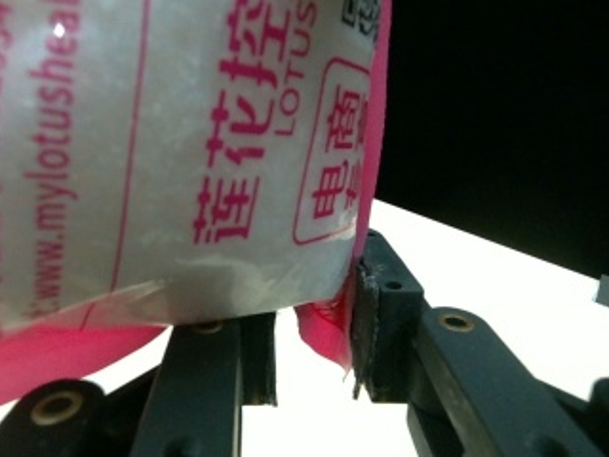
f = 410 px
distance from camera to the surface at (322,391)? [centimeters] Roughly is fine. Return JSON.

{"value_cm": 19}

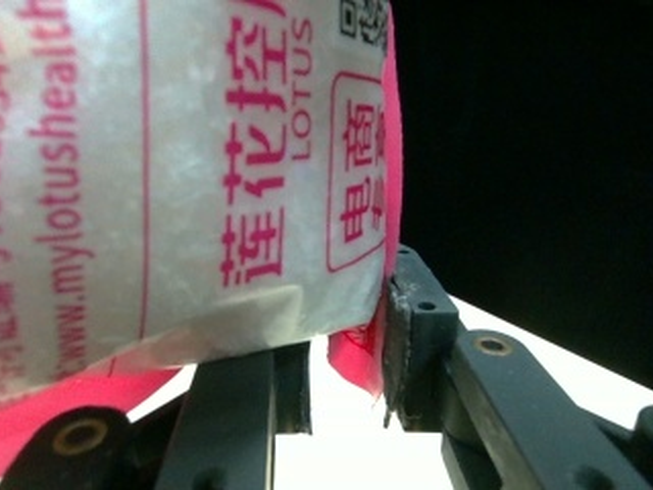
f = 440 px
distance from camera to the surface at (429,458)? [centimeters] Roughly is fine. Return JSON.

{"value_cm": 21}

